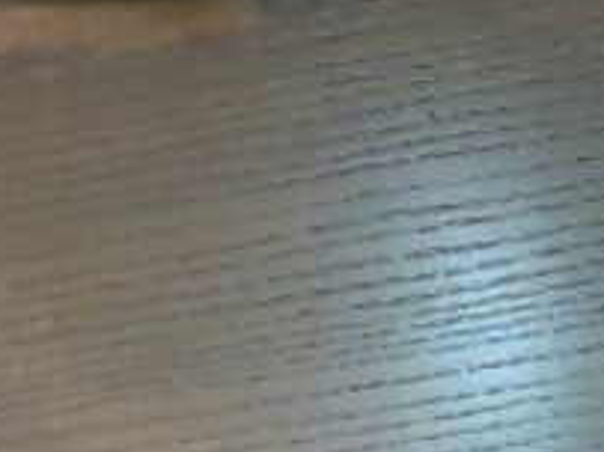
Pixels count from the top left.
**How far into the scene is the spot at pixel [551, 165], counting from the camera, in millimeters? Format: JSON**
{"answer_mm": 169}

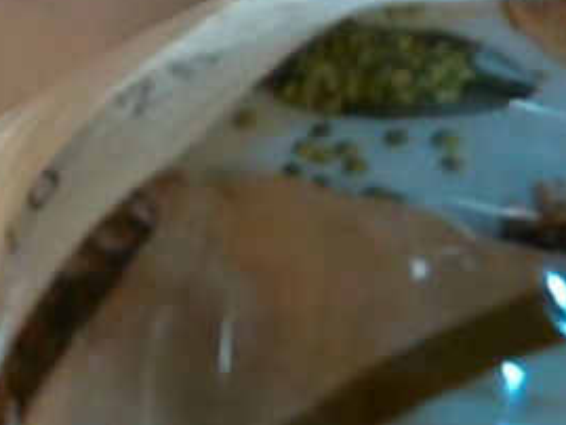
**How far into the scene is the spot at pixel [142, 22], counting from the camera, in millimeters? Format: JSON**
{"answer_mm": 350}

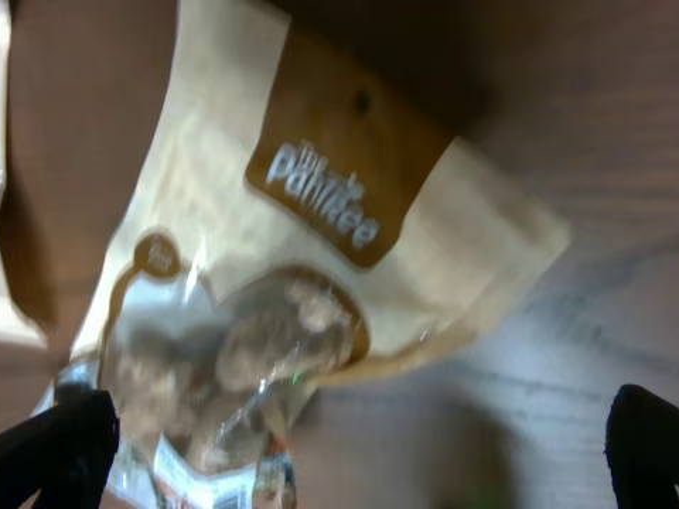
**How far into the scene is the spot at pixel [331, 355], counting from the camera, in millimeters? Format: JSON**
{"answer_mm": 168}

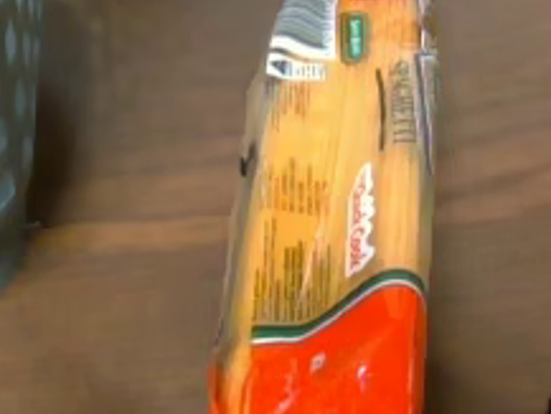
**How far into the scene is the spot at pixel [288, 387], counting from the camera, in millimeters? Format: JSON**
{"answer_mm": 214}

